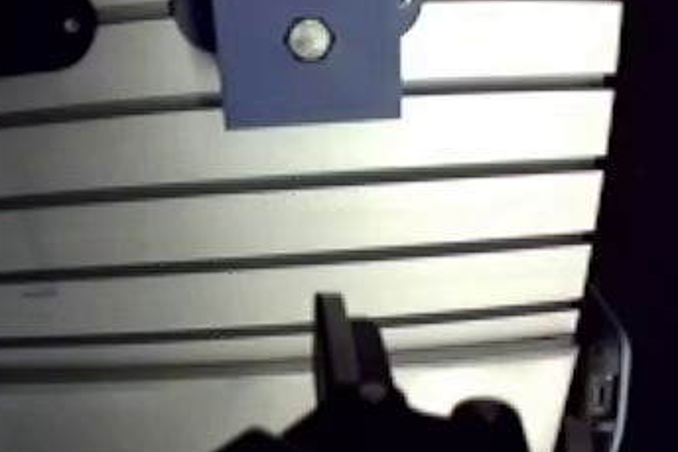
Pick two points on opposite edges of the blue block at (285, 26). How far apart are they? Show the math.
True size ≈ 7.3 cm
Edge pixels: (215, 31), (400, 18)
Size in pixels = √((400 - 215)² + (31 - 18)²) = 185 px
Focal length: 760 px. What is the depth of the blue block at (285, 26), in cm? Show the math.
Distance from the camera = focal length × true size / size in pixels = 760 × 7.3 / 185 = 30.0 cm
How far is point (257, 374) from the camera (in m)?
0.47
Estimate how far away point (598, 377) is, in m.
0.47
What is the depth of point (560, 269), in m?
0.44
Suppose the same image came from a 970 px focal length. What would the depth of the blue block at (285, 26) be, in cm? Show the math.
Distance from the camera = focal length × true size / size in pixels = 970 × 7.3 / 185 = 38.3 cm
